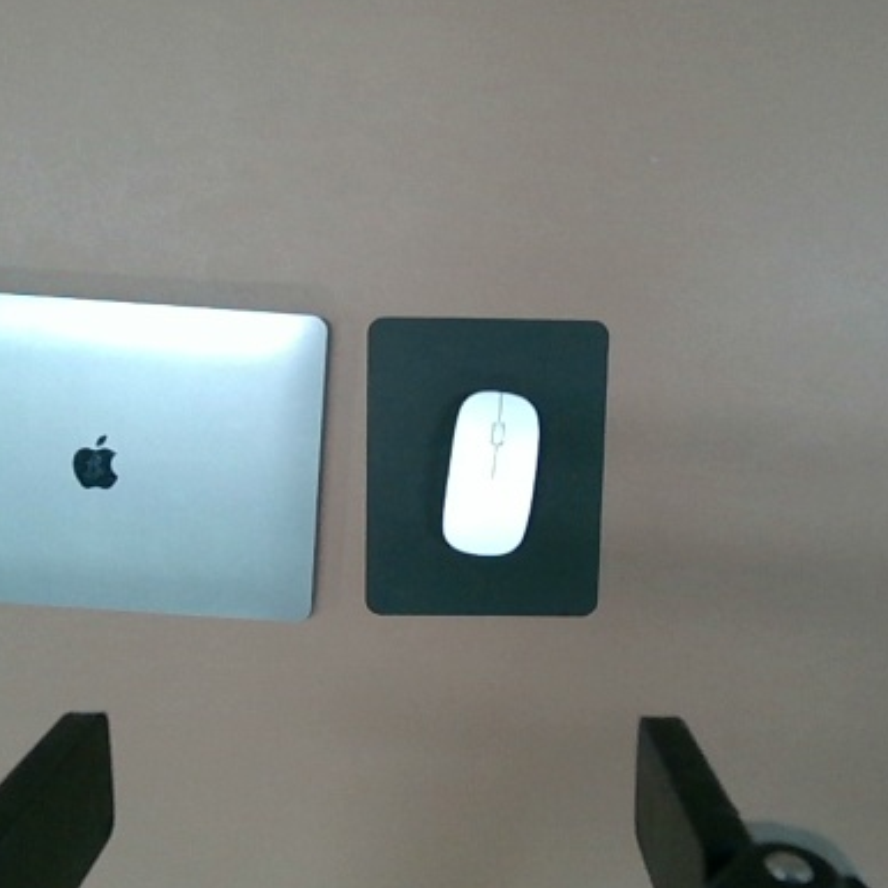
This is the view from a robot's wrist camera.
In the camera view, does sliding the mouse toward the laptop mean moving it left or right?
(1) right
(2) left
2
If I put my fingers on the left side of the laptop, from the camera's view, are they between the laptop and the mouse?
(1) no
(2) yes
1
